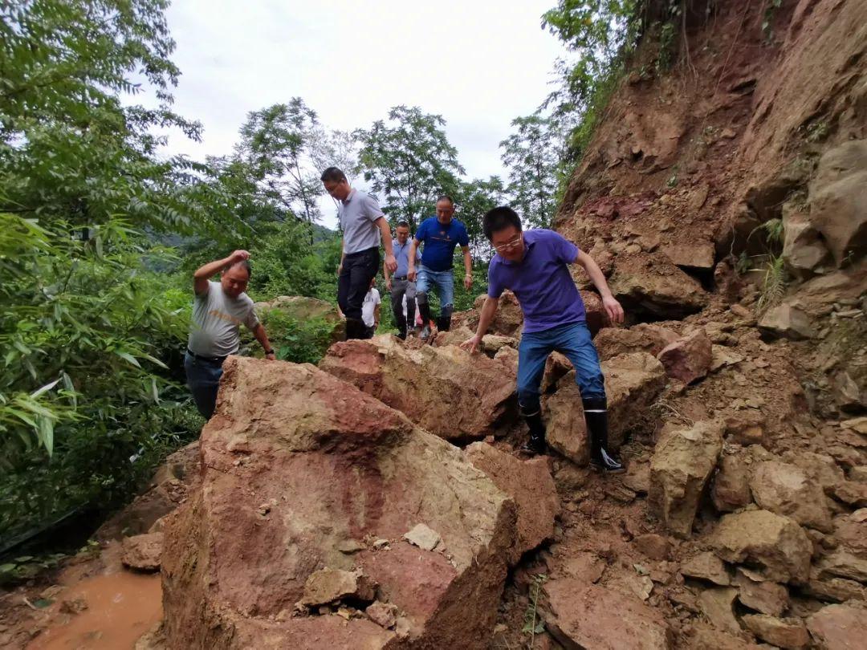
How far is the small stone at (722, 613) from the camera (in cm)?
207.0
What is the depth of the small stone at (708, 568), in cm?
220.5
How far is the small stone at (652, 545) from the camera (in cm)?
239.1
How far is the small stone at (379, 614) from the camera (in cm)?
161.0
